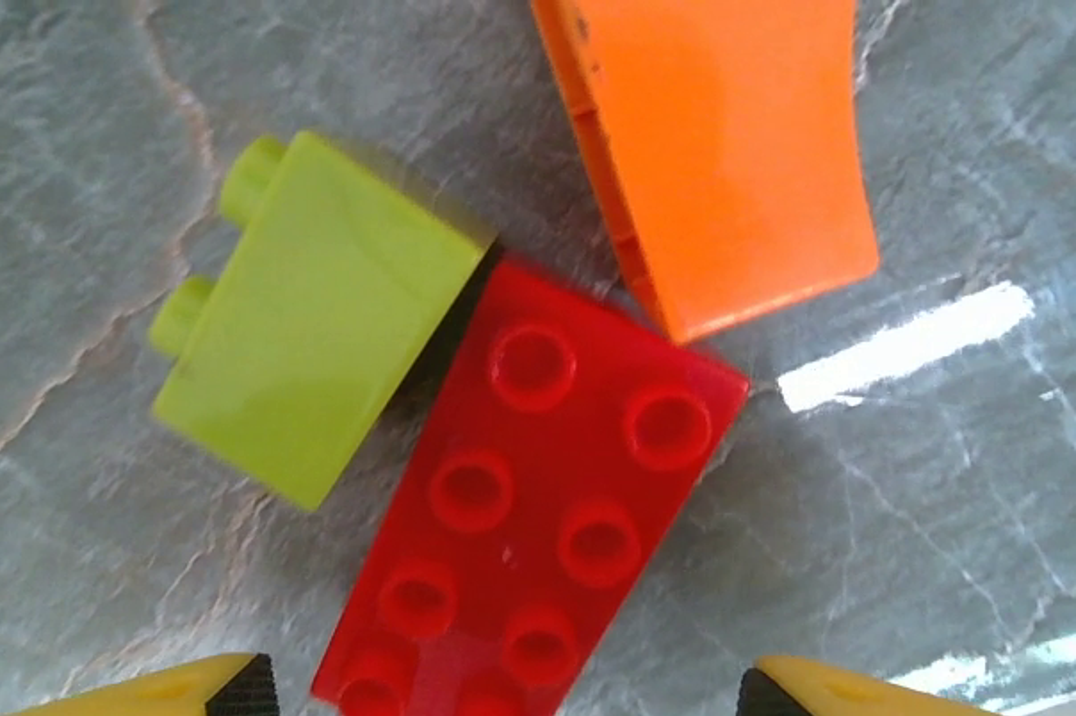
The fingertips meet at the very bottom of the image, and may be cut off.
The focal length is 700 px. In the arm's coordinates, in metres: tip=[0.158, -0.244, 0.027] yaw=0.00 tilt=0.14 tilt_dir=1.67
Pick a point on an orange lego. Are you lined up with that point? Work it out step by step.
Orange lego: at (709, 107)
Spot straight below the gripper: (506, 688)
Offset right in the image ≈ 0.019 m
Offset up in the image ≈ 0.069 m
Image right, in the arm's axes = (cos(yaw), sin(yaw)) = (cos(0.00), sin(0.00)) = (1.000, 0.000)
Image up, in the arm's axes = (-sin(yaw), cos(yaw)) = (0.000, 1.000)
Move = offset right × image right + offset up × image up = 0.019 × (1.000, 0.000) + 0.069 × (0.000, 1.000) = (0.019, 0.069) m
New position = tip + move = (0.158, -0.244) + (0.019, 0.069) = (0.177, -0.175) m
Length of the move = √(0.019² + 0.069²) = 0.072 m
Lined up (within 0.02 m)? 0.072 ≥ 0.02, so no
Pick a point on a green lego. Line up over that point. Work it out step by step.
Green lego: at (346, 271)
Spot straight below the gripper: (506, 688)
Offset right in the image ≈ -0.013 m
Offset up in the image ≈ 0.056 m
Image right, in the arm's axes = (cos(yaw), sin(yaw)) = (cos(0.00), sin(0.00)) = (1.000, 0.000)
Image up, in the arm's axes = (-sin(yaw), cos(yaw)) = (0.000, 1.000)
Move = offset right × image right + offset up × image up = -0.013 × (1.000, 0.000) + 0.056 × (0.000, 1.000) = (-0.013, 0.056) m
New position = tip + move = (0.158, -0.244) + (-0.013, 0.056) = (0.145, -0.188) m
Length of the move = √((-0.013)² + 0.056²) = 0.057 m
Lined up before moving (within 0.02 m)? 0.057 ≥ 0.02, so no
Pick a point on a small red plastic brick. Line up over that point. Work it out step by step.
Small red plastic brick: at (574, 428)
Spot straight below the gripper: (506, 688)
Offset right in the image ≈ 0.009 m
Offset up in the image ≈ 0.038 m
Image right, in the arm's axes = (cos(yaw), sin(yaw)) = (cos(0.00), sin(0.00)) = (1.000, 0.000)
Image up, in the arm's axes = (-sin(yaw), cos(yaw)) = (0.000, 1.000)
Move = offset right × image right + offset up × image up = 0.009 × (1.000, 0.000) + 0.038 × (0.000, 1.000) = (0.009, 0.038) m
New position = tip + move = (0.158, -0.244) + (0.009, 0.038) = (0.167, -0.206) m
Length of the move = √(0.009² + 0.038²) = 0.039 m
Lined up before moving (within 0.02 m)? 0.039 ≥ 0.02, so no
